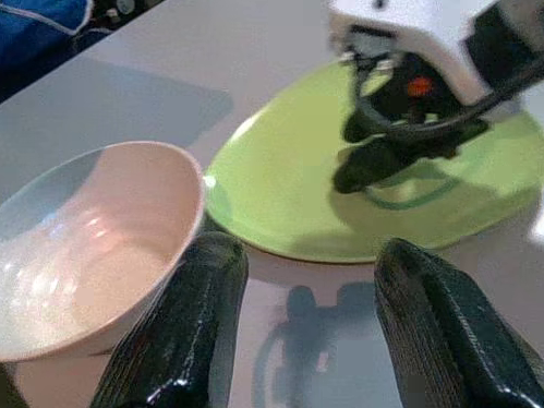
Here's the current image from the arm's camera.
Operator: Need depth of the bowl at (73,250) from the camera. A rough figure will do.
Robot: It's about 309 mm away.
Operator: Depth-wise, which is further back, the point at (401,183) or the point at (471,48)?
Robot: The point at (401,183) is the more distant one.
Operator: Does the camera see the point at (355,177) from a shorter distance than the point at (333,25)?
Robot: no
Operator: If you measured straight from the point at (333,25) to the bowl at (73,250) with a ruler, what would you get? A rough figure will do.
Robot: Estimated: 229 mm.
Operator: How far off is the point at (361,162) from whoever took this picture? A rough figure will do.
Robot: Roughly 269 mm from the viewpoint.
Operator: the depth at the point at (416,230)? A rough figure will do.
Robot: Close to 244 mm.
